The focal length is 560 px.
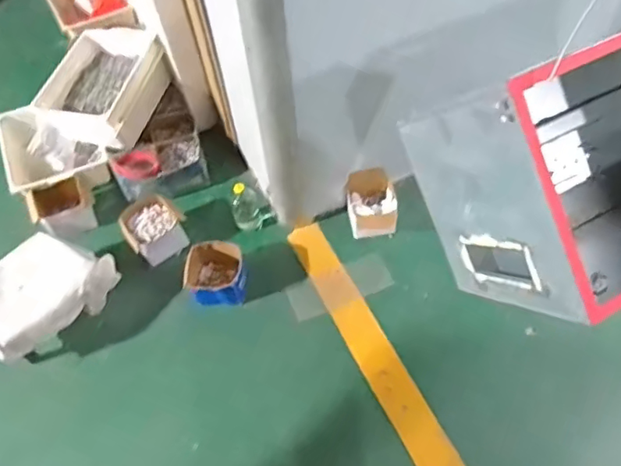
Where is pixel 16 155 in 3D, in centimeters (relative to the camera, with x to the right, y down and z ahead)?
(-93.5, -24.7, 186.2)

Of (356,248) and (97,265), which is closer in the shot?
(97,265)

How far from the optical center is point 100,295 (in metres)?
1.541

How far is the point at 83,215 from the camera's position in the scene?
5.729 feet

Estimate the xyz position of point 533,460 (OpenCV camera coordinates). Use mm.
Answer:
(608, 620, 1475)

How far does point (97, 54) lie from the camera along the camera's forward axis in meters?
1.890

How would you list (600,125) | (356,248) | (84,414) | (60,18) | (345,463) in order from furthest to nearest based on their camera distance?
(60,18)
(356,248)
(84,414)
(345,463)
(600,125)

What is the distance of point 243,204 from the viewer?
1692mm

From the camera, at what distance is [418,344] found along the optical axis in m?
1.577

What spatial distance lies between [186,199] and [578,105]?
1185 millimetres

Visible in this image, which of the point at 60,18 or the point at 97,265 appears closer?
the point at 97,265

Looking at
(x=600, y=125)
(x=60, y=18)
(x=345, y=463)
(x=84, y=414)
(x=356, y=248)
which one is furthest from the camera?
(x=60, y=18)

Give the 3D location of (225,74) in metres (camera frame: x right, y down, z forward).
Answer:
(-0.241, -0.456, 1.626)

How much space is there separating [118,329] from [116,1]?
139.1 cm

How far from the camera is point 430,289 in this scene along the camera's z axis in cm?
156.0

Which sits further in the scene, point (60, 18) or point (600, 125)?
point (60, 18)

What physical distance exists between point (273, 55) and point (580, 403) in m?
1.201

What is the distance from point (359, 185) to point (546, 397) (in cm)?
79.0

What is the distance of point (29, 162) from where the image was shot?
186.1 centimetres

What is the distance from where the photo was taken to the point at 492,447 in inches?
59.75

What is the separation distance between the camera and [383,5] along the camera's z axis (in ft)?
4.540

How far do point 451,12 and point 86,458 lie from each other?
4.784 ft

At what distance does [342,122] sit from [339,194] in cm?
22.5
